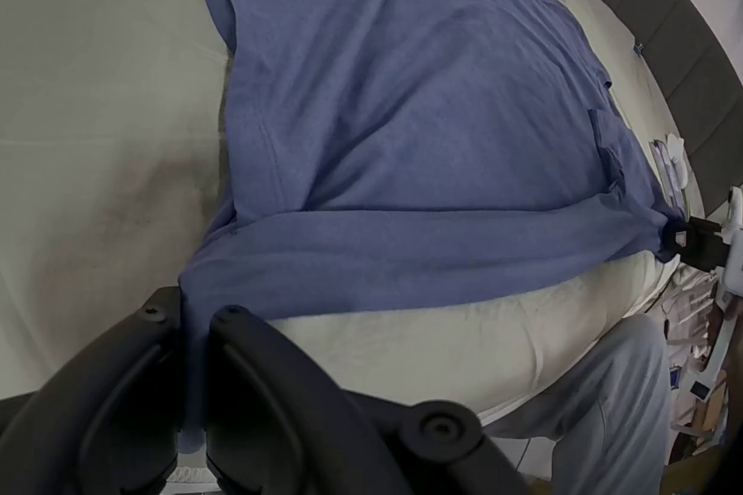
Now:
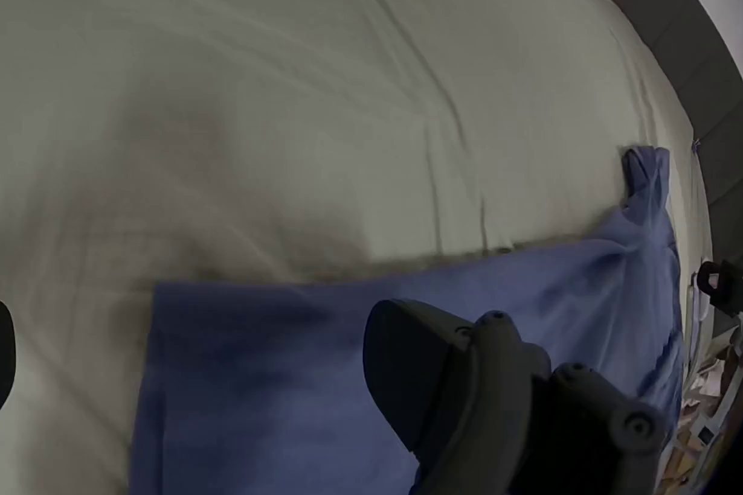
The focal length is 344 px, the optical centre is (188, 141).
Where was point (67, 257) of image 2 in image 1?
out of view
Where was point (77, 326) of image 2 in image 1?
out of view
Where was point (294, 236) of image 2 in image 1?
out of view
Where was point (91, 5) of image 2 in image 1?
out of view
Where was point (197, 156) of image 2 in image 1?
out of view
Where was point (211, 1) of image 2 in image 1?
out of view
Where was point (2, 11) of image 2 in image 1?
out of view
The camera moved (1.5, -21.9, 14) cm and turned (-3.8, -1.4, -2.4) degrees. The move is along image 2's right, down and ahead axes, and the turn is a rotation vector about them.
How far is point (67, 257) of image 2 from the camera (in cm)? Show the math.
Same point in image 1: out of view, so can't triangulate
Depth ~ 11.8 cm
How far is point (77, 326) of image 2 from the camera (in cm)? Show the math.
Same point in image 1: out of view, so can't triangulate
Depth ~ 10.6 cm
